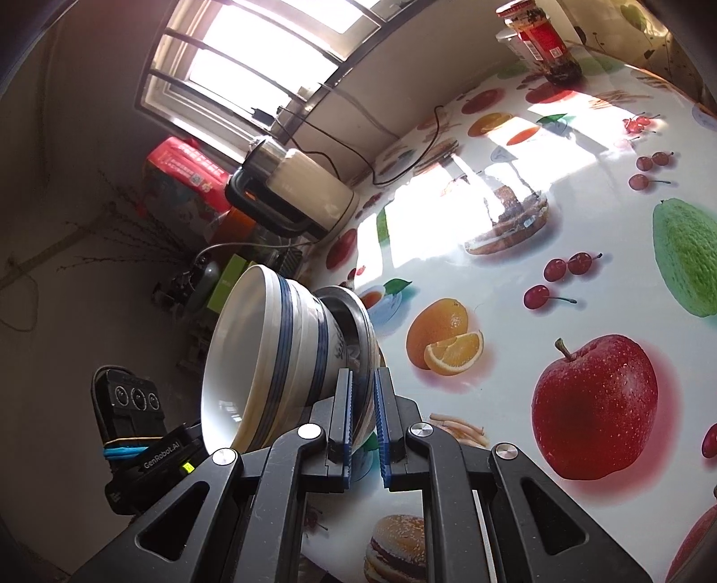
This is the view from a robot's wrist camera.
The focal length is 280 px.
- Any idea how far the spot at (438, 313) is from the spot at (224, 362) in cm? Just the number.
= 18.0
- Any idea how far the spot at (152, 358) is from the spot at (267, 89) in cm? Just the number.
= 105.9
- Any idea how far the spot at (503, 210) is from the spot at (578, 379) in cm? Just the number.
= 17.0
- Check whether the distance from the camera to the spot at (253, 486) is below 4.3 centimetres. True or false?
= False
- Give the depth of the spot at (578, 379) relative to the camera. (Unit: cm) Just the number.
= 11.9
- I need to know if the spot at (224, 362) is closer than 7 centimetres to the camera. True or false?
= False
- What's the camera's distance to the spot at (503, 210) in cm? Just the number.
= 22.5
